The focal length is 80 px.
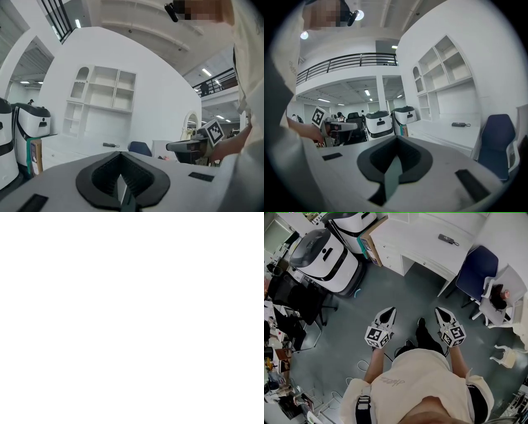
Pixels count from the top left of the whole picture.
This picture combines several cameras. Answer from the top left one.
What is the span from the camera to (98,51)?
4.677 ft

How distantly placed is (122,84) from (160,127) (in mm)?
1051

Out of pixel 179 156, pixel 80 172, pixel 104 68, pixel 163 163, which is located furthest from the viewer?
pixel 104 68

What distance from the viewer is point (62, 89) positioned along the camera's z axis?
110.9 centimetres

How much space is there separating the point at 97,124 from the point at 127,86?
2.809ft

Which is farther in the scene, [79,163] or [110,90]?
[110,90]

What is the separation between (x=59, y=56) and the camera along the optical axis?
3.972 feet

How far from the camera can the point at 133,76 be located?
129.7cm

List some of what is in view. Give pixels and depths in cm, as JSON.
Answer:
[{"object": "desk", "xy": [72, 149], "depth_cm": 52.2}]

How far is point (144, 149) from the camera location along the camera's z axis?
3.936ft

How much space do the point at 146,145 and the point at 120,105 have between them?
2.730ft

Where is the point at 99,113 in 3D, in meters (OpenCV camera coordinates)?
(-0.536, 0.128, 1.196)

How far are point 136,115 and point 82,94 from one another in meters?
0.925

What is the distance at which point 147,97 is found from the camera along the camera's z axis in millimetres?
1443

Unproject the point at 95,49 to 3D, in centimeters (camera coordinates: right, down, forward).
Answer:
(-77.4, -131.9, 142.2)

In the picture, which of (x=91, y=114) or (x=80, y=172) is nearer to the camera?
(x=80, y=172)

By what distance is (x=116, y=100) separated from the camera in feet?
4.294

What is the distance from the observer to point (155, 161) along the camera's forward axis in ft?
0.225
